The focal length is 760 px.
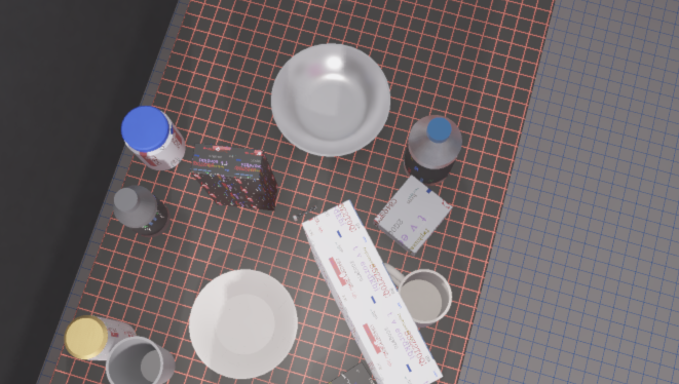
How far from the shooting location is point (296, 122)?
1101 mm

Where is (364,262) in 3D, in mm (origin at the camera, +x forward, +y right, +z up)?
(773, 25, -72)

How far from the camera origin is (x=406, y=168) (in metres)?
1.08

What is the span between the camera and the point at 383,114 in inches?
42.39

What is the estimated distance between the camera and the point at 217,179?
93.0cm

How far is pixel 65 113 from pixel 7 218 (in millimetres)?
227

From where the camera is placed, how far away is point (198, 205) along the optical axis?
108.6cm

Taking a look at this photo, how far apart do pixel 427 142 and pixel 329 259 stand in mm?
259

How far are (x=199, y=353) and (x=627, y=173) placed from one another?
1.12 metres

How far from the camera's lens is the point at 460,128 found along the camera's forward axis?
110.5cm

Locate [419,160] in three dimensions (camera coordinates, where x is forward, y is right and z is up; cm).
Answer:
(98.3, 10.4, 4.1)

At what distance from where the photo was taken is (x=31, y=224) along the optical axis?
1408 mm

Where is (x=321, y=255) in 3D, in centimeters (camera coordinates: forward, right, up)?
(77.6, -1.9, -6.5)

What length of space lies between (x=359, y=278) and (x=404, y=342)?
78 mm

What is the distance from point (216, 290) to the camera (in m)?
1.04

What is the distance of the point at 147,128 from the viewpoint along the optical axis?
3.304 ft
